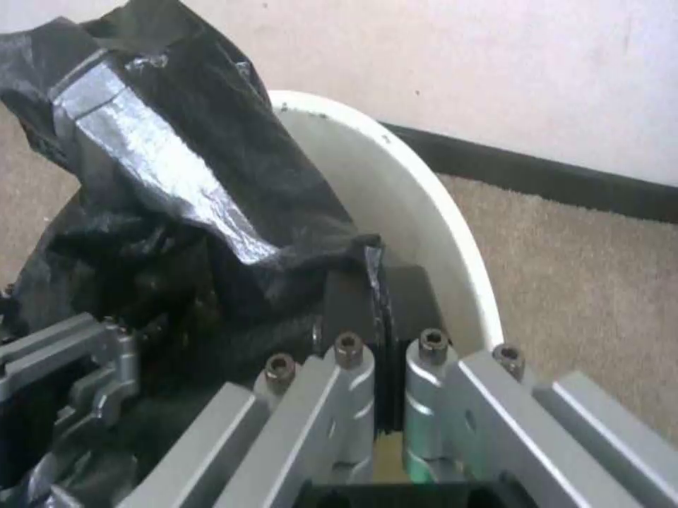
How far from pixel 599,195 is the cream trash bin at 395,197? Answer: 17 inches.
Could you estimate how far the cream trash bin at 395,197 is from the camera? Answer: 9 inches.
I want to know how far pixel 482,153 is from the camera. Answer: 20 inches.
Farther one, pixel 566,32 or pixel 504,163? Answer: Pixel 504,163.
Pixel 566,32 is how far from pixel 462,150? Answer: 6 inches.
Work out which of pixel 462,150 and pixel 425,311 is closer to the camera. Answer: Pixel 425,311.
